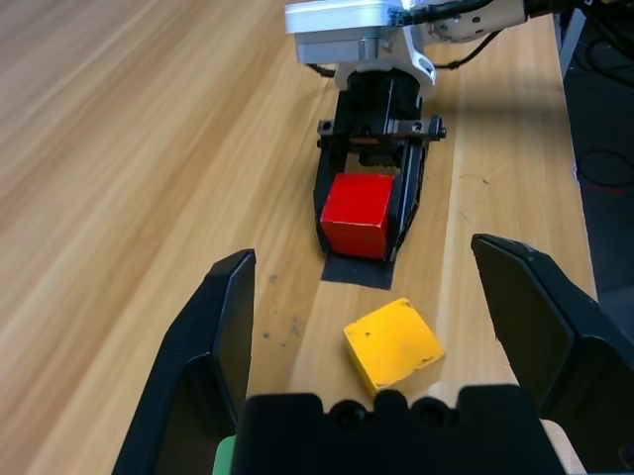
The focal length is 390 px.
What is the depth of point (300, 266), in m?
0.292
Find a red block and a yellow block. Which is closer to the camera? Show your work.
Red block: at (353, 220), depth ~ 25.0 cm
Yellow block: at (392, 343), depth ~ 20.7 cm
Compare the depths: 20.7 < 25.0
Closer to the camera: yellow block
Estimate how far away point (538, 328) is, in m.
0.088
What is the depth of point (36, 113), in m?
0.453
